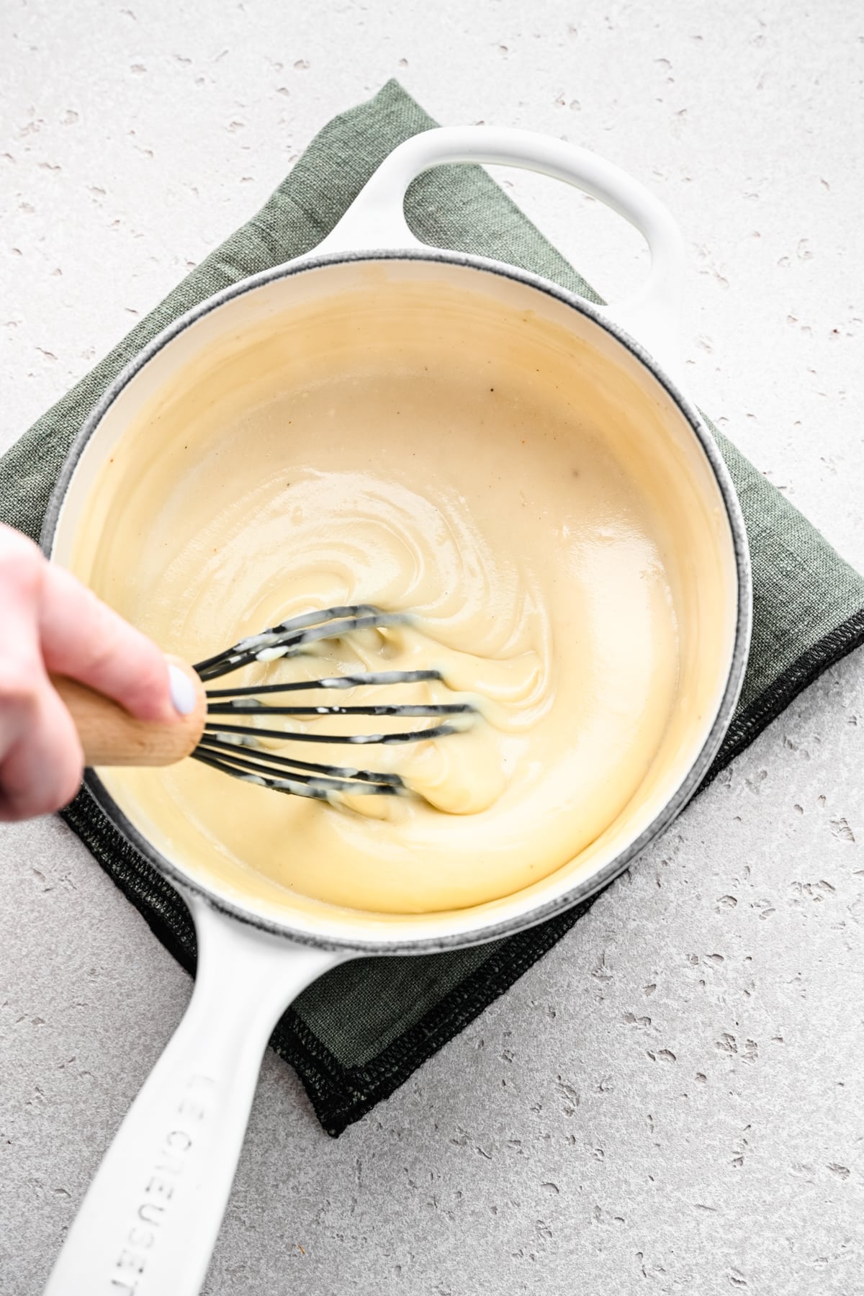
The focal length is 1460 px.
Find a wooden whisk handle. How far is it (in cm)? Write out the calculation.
Position in the image: (127, 730)
Endpoints: (71, 717), (201, 734)
Apparent size = √((201 - 71)² + (734 - 717)²) = 131 px
Real size ≈ 3.3 cm
Distance = focal length × real size / apparent size = 1460 × 3.3 / 131 = 36.8 cm
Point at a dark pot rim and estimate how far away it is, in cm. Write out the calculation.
Position in the image: (726, 699)
Endpoints: (353, 253), (513, 932)
Apparent size = √((513 - 353)² + (932 - 253)²) = 698 px
Real size ≈ 19.8 cm
Distance = focal length × real size / apparent size = 1460 × 19.8 / 698 = 41.4 cm
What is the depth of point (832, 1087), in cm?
51.8
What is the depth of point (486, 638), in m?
0.496
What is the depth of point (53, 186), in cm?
56.0
